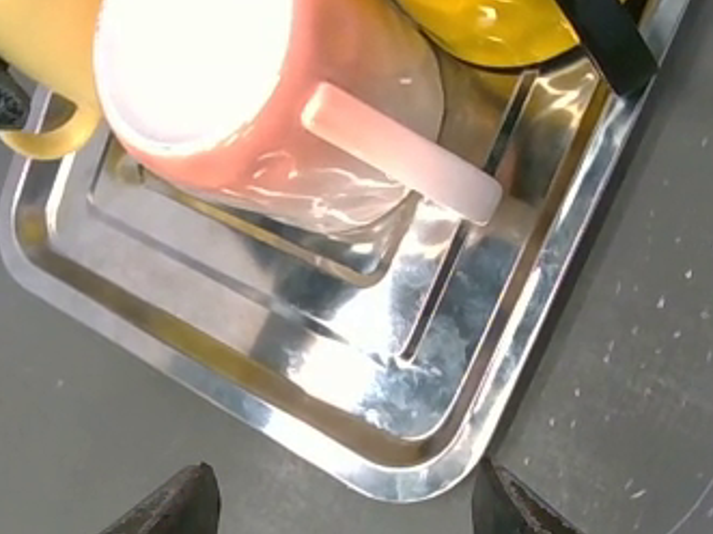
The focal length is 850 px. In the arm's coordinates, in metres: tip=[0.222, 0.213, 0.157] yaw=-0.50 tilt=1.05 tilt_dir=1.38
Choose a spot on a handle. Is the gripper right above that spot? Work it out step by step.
Handle: pixel (334, 115)
Going straight down, the gripper lands at: (554, 469)
Offset right in the picture ≈ -0.038 m
Offset up in the picture ≈ 0.097 m
Picture right, in the arm's axes = (cos(yaw), sin(yaw)) = (cos(-0.50), sin(-0.50)) = (0.878, -0.479)
Picture up, in the arm's axes = (-sin(yaw), cos(yaw)) = (0.479, 0.878)
Move = offset right · picture right + offset up · picture up = -0.038 · (0.878, -0.479) + 0.097 · (0.479, 0.878) = (0.013, 0.103) m
New position = tip + move = (0.222, 0.213) + (0.013, 0.103) = (0.235, 0.316) m
Length of the move = √(0.013² + 0.103²) = 0.104 m
Lined up (within 0.02 m)? 0.104 ≥ 0.02, so no
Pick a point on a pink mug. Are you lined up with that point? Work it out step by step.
Pink mug: pixel (263, 80)
Going straight down, the gripper lands at: (554, 469)
Offset right in the picture ≈ -0.052 m
Offset up in the picture ≈ 0.104 m
Picture right, in the arm's axes = (cos(yaw), sin(yaw)) = (cos(-0.50), sin(-0.50)) = (0.878, -0.479)
Picture up, in the arm's axes = (-sin(yaw), cos(yaw)) = (0.479, 0.878)
Move = offset right · picture right + offset up · picture up = -0.052 · (0.878, -0.479) + 0.104 · (0.479, 0.878) = (0.004, 0.116) m
New position = tip + move = (0.222, 0.213) + (0.004, 0.116) = (0.226, 0.329) m
Length of the move = √(0.004² + 0.116²) = 0.116 m
Lined up (within 0.02 m)? 0.116 ≥ 0.02, so no
